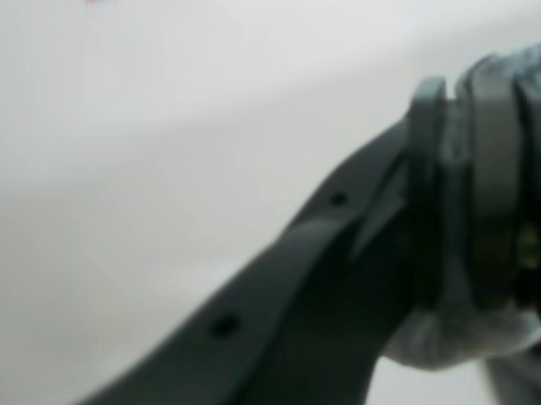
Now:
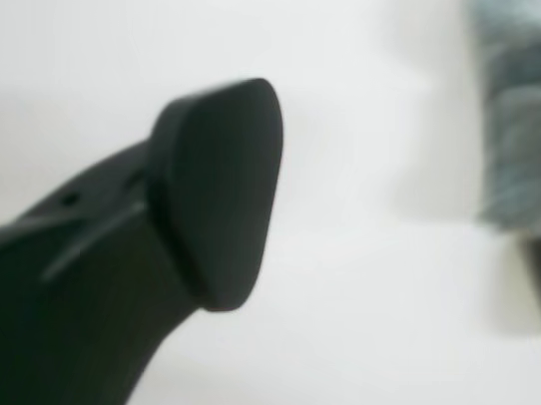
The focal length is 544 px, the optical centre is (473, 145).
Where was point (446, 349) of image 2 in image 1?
out of view
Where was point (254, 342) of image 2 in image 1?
out of view
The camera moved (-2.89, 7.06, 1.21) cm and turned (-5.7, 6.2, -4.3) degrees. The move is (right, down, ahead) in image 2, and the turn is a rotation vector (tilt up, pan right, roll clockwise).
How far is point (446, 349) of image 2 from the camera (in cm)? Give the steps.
Match in image 1: out of view, so can't triangulate
Estimated depth ≈ 21.4 cm
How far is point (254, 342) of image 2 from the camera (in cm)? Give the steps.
Match in image 1: out of view, so can't triangulate
Estimated depth ≈ 22.8 cm
